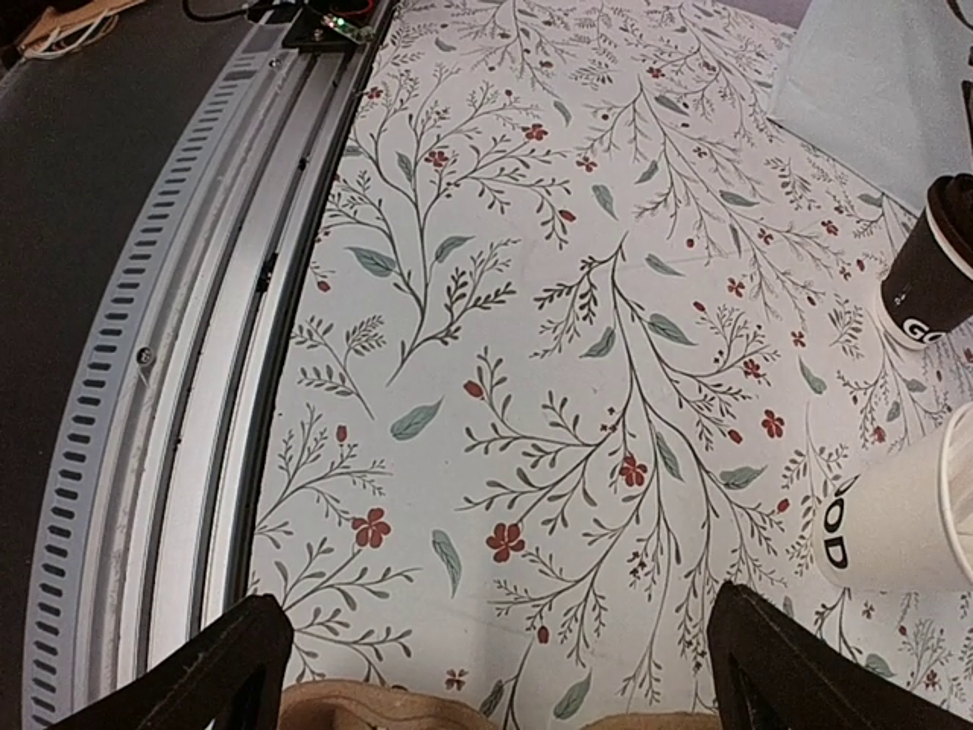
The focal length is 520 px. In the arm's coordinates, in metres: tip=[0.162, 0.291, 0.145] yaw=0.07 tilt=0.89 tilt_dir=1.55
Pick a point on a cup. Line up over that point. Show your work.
Cup: at (884, 536)
Spot straight below the gripper: (464, 607)
Offset right in the picture ≈ 0.189 m
Offset up in the picture ≈ 0.009 m
Picture right, in the arm's axes = (cos(yaw), sin(yaw)) = (cos(0.07), sin(0.07)) = (0.998, 0.070)
Picture up, in the arm's axes = (-sin(yaw), cos(yaw)) = (-0.070, 0.998)
Move = offset right * picture right + offset up * picture up = 0.189 * (0.998, 0.070) + 0.009 * (-0.070, 0.998) = (0.188, 0.022) m
Target = tip + move = (0.162, 0.291) + (0.188, 0.022) = (0.350, 0.313) m
Distance to move = sqrt(0.188^2 + 0.022^2) = 0.189 m
Already lined up (within 0.02 m)? 0.189 >= 0.02, so no
